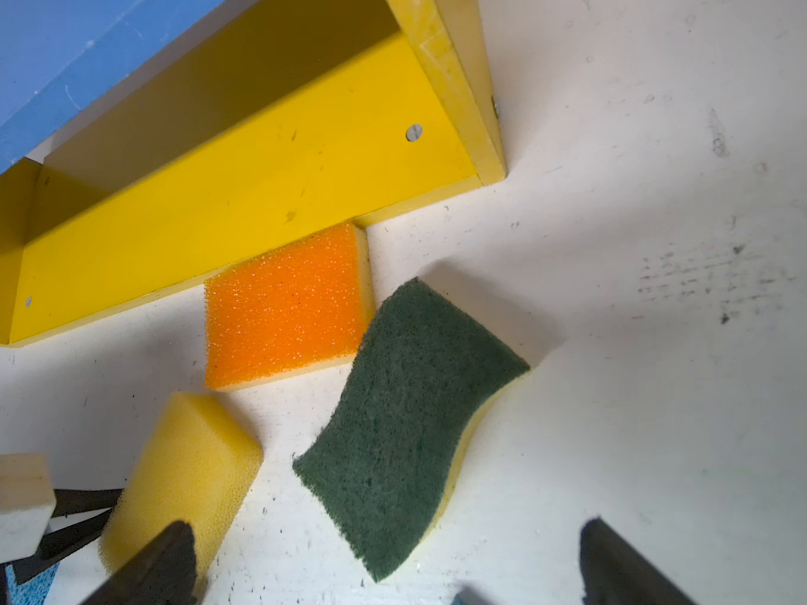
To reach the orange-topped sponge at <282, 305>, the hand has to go left.
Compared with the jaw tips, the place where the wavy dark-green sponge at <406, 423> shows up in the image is higher.
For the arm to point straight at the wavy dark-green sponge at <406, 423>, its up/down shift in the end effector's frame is 0.03 m down.
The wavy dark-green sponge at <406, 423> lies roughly 0.08 m from the fingertips.
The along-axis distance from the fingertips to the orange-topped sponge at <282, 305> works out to 0.15 m.
